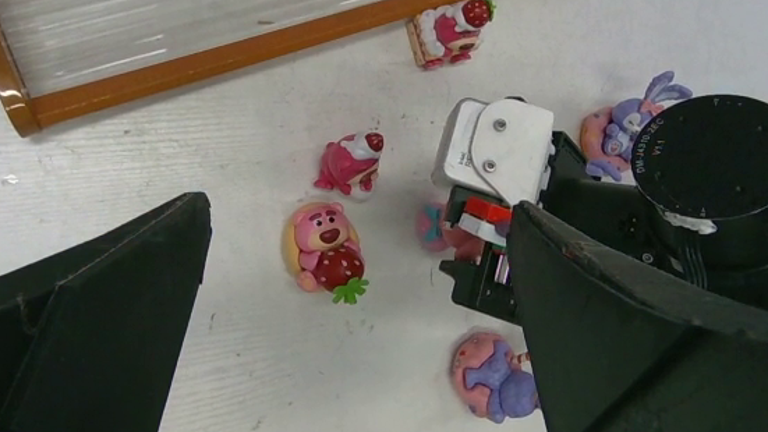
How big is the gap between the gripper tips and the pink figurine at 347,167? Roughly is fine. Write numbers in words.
twenty-one centimetres

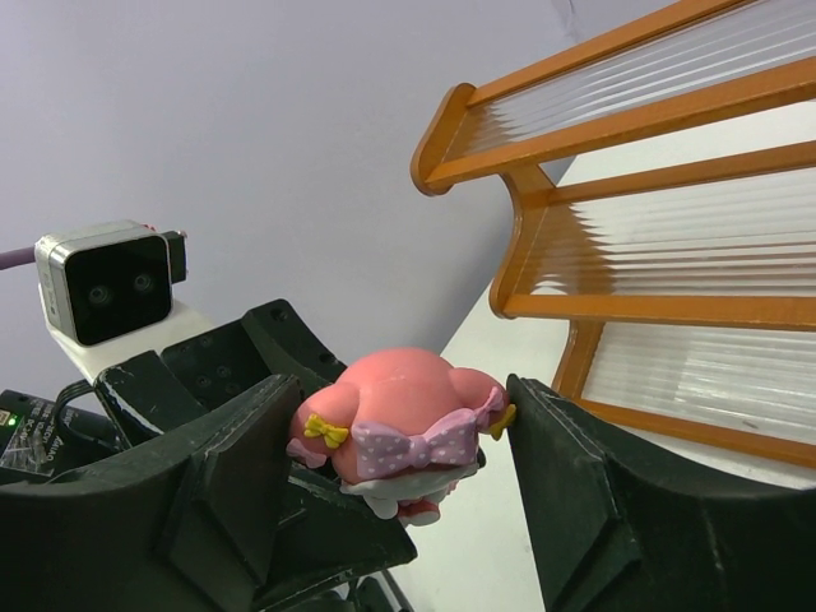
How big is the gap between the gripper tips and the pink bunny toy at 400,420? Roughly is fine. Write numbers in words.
three centimetres

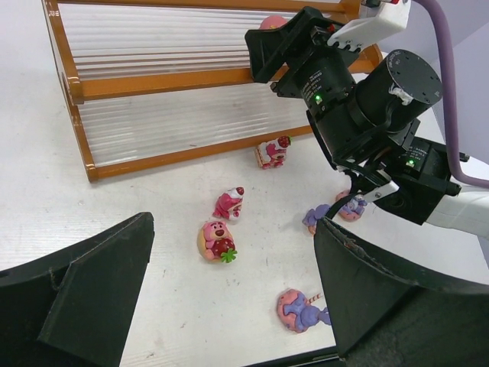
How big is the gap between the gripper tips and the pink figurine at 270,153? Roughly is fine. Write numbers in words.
thirty-eight centimetres

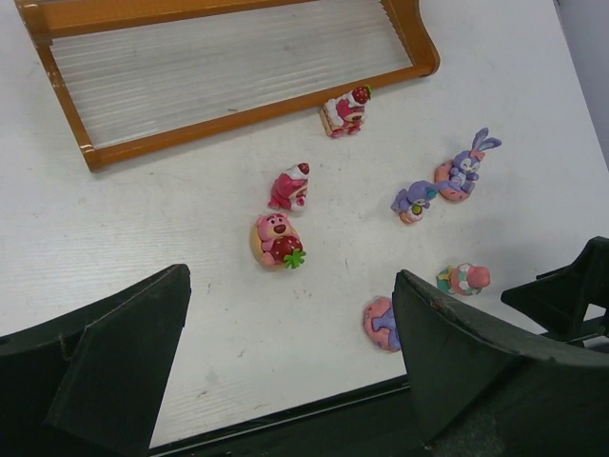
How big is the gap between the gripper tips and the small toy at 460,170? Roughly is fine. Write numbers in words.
forty-four centimetres

